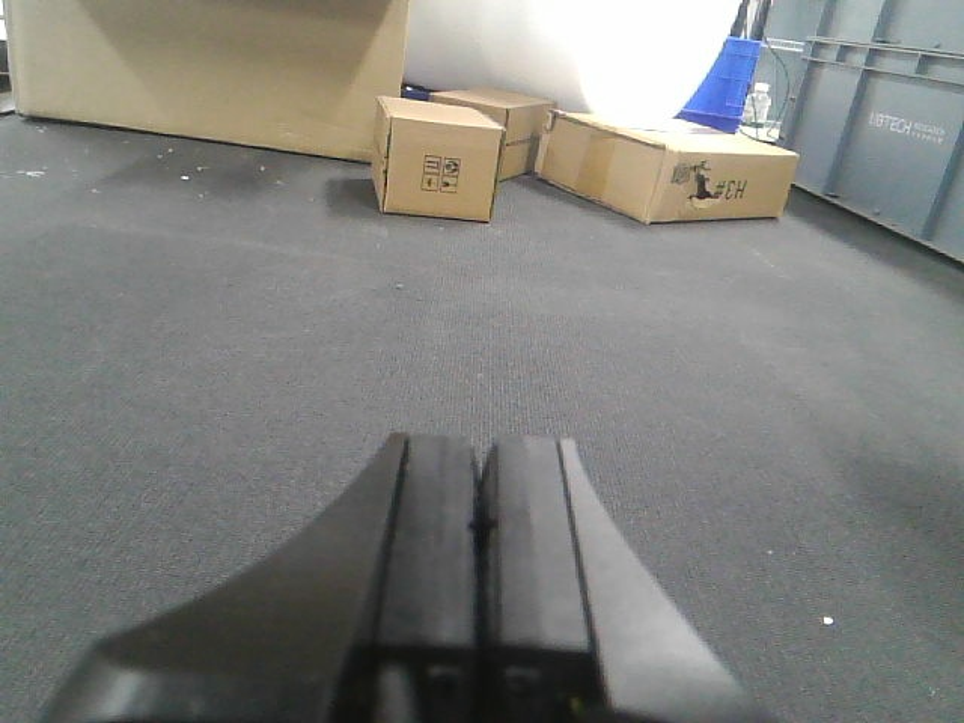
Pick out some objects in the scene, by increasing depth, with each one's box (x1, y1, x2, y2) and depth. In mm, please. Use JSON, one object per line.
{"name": "small cardboard box", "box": [372, 96, 505, 221], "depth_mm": 735}
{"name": "small cardboard box", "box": [536, 111, 798, 223], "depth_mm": 870}
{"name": "large cardboard box", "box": [5, 0, 408, 160], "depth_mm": 907}
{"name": "small cardboard box", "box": [431, 87, 554, 181], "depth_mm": 964}
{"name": "gray plastic crate", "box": [785, 38, 964, 261], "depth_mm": 1028}
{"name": "white plastic roll", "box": [405, 0, 740, 128], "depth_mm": 1064}
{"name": "blue plastic bin", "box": [678, 36, 761, 133], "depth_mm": 1501}

